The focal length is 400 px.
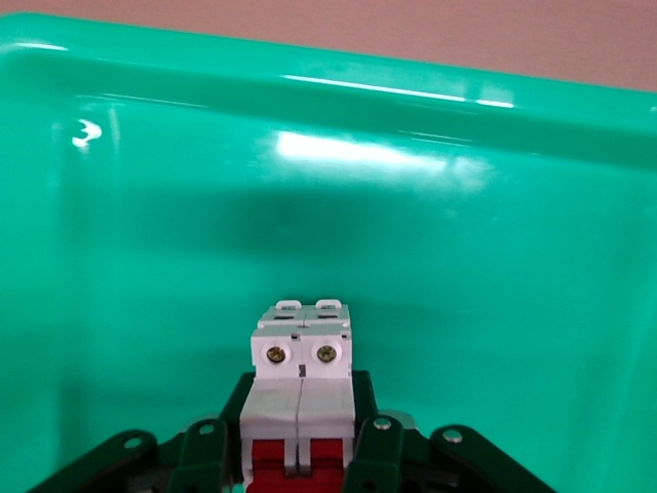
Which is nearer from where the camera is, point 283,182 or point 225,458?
point 225,458

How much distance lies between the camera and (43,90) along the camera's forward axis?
16.6 centimetres

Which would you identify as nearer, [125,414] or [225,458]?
[225,458]

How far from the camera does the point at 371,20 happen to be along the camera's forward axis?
17.0 centimetres

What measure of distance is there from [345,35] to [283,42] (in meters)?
0.027

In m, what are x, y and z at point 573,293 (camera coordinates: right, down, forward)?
(0.116, 0.022, 0.188)

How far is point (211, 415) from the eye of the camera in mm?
132

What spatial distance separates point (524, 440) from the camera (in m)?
0.203

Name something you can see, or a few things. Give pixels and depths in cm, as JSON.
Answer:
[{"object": "circuit breaker", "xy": [300, 390], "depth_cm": 13.6}, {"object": "green tray", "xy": [309, 86], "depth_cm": 15.2}]

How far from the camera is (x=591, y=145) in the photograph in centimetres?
16.3

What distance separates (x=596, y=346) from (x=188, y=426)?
188 mm

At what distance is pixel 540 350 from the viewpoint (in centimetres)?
19.4

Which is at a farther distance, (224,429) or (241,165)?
(241,165)

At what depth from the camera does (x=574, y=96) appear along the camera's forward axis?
5.82 inches

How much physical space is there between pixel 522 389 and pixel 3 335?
0.807 feet

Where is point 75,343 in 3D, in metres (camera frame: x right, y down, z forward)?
(-0.131, 0.049, 0.203)

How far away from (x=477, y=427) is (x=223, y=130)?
19.3 centimetres

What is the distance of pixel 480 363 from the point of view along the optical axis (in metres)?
0.197
